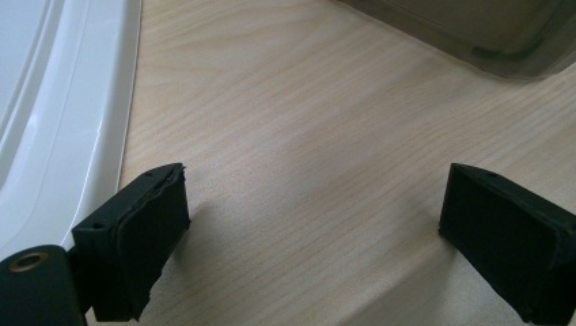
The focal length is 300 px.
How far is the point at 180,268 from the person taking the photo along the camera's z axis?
0.10 m

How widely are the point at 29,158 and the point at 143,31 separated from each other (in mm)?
78

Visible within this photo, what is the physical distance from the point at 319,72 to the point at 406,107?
0.04 meters

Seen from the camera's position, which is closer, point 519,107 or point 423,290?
point 423,290

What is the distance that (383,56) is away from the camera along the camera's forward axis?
0.14 metres

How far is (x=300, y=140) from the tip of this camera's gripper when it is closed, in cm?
1.7

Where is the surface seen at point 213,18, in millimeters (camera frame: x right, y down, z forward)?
(-37, -74, 151)

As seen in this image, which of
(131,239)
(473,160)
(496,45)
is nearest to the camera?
(131,239)

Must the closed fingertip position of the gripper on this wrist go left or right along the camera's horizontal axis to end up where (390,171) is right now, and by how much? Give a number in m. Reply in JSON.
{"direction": "right", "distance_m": 0.029}

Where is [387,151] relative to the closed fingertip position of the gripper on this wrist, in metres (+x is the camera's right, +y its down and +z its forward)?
(0.029, -0.011, 0.003)

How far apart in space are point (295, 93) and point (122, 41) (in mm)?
83

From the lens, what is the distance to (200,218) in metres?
0.10

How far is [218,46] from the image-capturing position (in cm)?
14.1

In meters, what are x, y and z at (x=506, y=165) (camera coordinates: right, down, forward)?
(0.084, 0.001, 0.112)

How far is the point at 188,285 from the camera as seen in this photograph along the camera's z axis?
0.307 feet

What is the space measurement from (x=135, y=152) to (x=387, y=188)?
9.8 cm

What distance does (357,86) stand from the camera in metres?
0.13

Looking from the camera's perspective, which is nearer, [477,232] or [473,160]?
[477,232]

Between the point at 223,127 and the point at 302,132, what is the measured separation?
0.03 m

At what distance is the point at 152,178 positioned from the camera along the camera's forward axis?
7.9cm

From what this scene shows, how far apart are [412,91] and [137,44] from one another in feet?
0.43

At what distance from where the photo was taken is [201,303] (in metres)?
0.09

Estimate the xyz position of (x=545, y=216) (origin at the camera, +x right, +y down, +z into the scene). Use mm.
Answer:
(54, 11, 61)

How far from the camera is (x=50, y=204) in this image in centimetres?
9.9

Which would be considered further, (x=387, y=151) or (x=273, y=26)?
(x=273, y=26)

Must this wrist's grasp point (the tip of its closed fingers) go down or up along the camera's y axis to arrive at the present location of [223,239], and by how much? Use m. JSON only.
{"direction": "down", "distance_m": 0.020}

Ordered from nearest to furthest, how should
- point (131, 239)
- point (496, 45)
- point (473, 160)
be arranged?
1. point (131, 239)
2. point (473, 160)
3. point (496, 45)
